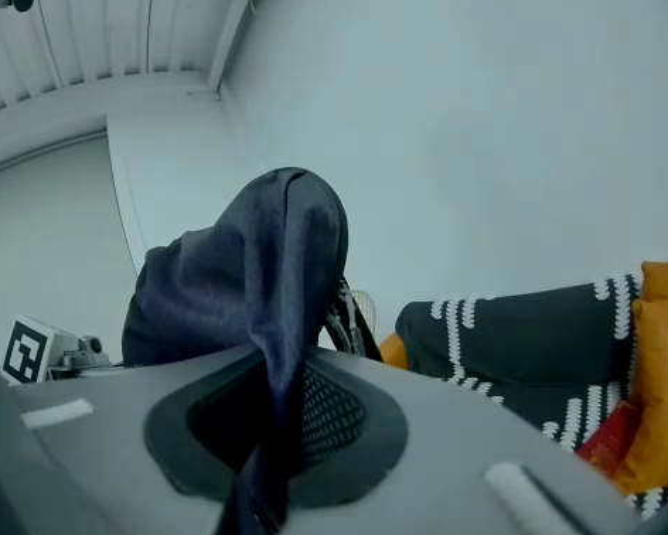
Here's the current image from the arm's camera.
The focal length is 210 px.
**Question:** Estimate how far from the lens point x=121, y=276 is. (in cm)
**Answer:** ~98.9 centimetres

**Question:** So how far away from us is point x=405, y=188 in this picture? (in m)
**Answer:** ~0.890 metres

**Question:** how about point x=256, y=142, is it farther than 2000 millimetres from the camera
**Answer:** No

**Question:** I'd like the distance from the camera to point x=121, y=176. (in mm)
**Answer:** ~921 millimetres

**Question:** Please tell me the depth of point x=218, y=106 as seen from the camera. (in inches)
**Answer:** ~55.2 inches

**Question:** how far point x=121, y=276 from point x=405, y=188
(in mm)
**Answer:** ~1754 millimetres

